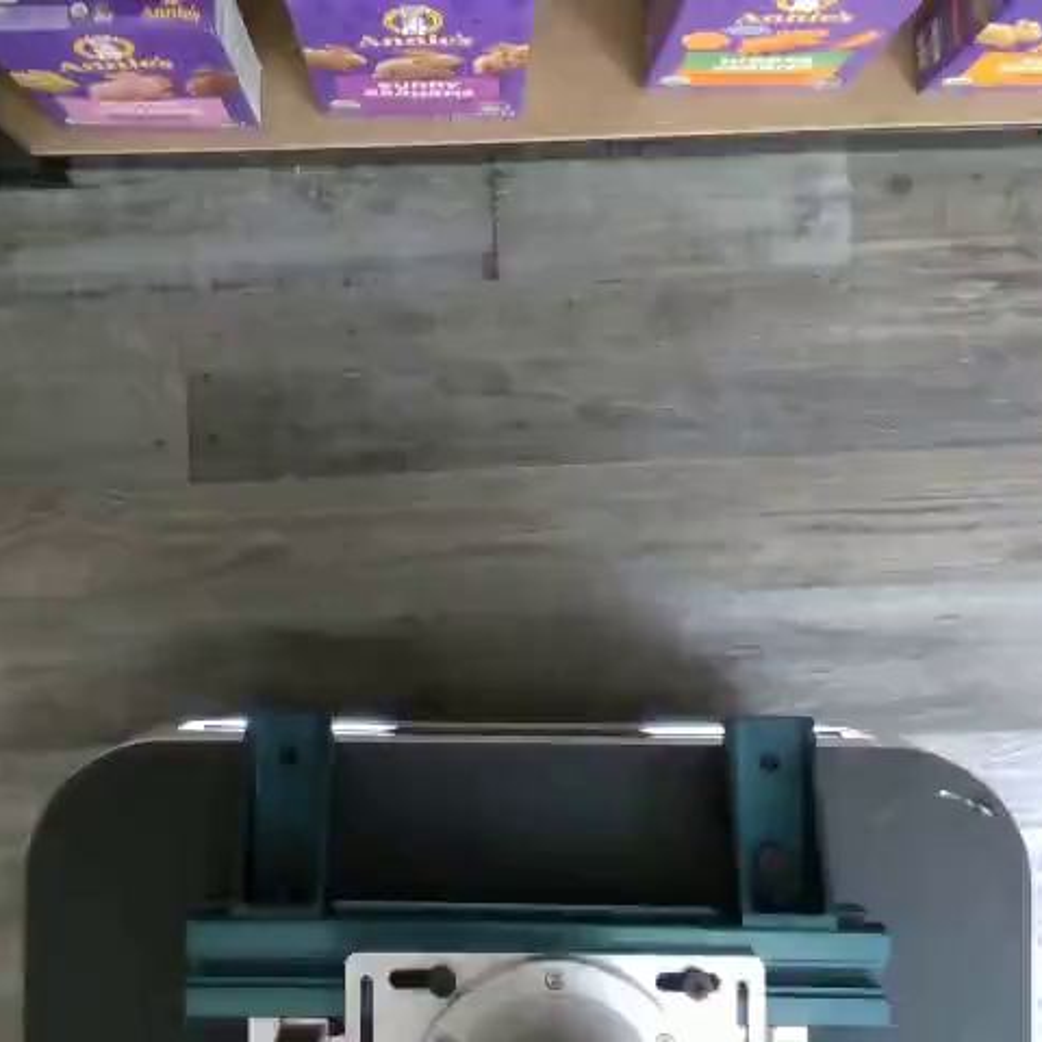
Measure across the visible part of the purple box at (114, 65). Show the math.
Physical span ≈ 16.4 cm
Endpoints: (3, 65), (259, 65)
Span in pixels = 259 − 3 = 256 px
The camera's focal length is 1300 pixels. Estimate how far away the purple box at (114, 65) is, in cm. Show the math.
Depth = focal length × physical span / span in pixels = 1300 × 16.4 / 256 = 83.3 cm
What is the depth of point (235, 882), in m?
0.65
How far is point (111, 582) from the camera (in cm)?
99.5
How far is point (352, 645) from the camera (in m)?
0.99
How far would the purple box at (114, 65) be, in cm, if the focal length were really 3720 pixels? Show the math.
Depth = focal length × physical span / span in pixels = 3720 × 16.4 / 256 = 238.3 cm
